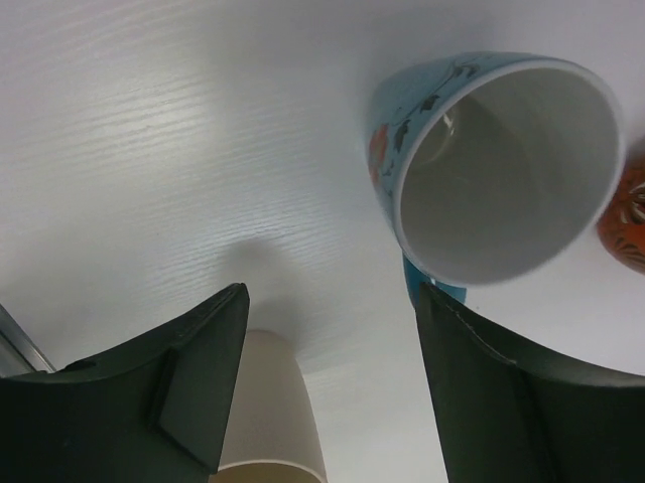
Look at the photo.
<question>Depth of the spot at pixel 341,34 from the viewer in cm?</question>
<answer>19.6 cm.</answer>
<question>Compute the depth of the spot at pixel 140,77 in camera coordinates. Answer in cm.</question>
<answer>19.2 cm.</answer>
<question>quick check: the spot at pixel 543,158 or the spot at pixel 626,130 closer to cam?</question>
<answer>The spot at pixel 543,158.</answer>
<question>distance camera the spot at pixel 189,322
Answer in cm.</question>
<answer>10.2 cm.</answer>
